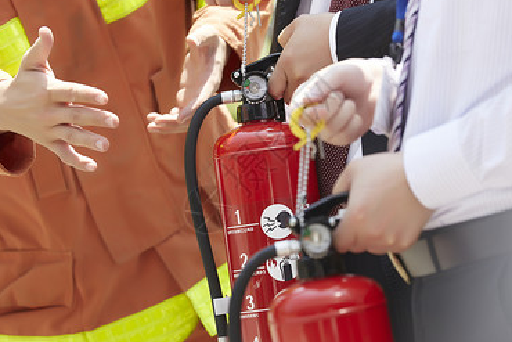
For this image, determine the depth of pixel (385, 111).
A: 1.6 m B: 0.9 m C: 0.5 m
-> A
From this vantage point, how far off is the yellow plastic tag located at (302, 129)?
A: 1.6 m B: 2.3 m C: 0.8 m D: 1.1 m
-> A
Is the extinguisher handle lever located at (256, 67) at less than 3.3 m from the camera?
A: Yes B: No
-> A
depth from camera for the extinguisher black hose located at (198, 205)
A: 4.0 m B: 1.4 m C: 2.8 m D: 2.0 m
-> D
